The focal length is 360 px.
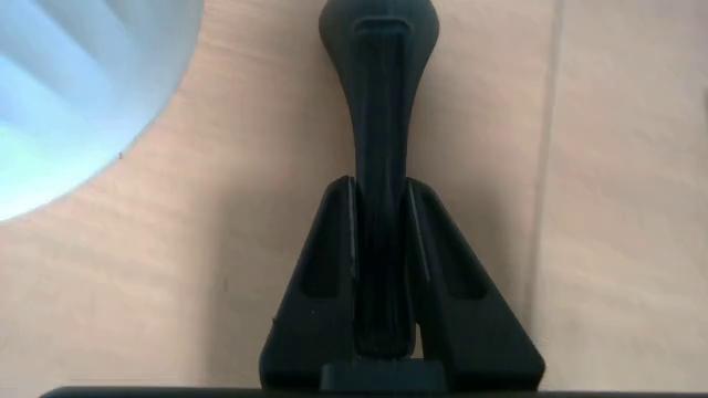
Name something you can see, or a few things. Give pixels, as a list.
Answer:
- black handle (379, 66)

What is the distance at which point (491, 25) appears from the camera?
0.158 metres
